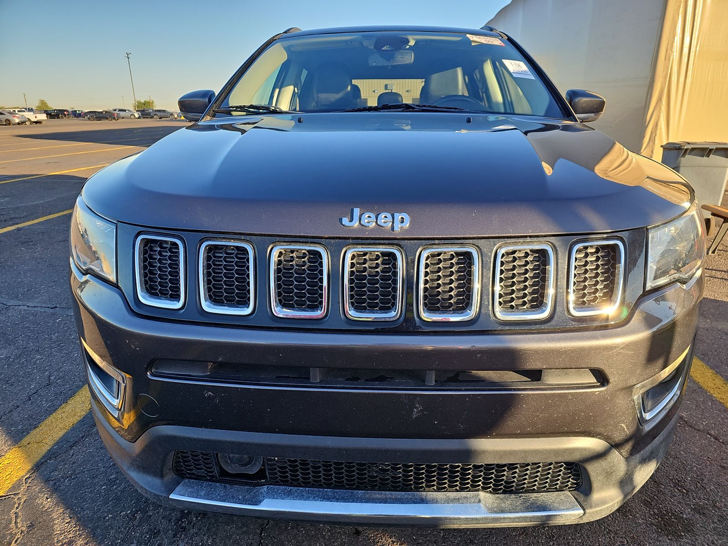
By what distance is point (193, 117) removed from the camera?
2746 mm

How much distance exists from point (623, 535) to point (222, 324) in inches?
58.5

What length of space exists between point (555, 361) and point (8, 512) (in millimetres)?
1957

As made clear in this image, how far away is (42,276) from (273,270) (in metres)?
3.77

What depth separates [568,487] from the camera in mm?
1382

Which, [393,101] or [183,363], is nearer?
[183,363]

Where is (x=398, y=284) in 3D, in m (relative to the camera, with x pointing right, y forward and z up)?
(0.09, 1.23, -0.03)

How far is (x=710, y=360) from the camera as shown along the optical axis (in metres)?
2.87

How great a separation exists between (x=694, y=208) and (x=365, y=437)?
114cm

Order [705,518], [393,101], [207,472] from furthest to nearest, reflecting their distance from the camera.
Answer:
[393,101] → [705,518] → [207,472]

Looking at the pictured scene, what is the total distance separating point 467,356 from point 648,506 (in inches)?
45.0

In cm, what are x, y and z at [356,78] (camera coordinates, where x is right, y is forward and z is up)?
(-4, 261, 102)

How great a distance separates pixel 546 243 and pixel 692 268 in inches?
20.0

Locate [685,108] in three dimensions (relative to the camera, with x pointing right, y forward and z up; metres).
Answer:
(4.54, 7.02, 2.32)

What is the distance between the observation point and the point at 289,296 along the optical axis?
126cm

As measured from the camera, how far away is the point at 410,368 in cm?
121

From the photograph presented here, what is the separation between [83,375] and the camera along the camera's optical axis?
8.77 feet

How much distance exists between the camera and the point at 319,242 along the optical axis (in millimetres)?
1233

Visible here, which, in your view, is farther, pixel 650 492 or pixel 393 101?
pixel 393 101

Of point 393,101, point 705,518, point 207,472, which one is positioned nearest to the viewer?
point 207,472

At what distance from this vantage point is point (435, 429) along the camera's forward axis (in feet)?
4.13

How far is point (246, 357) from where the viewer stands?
1.24 meters

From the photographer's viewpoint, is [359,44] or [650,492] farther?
[359,44]
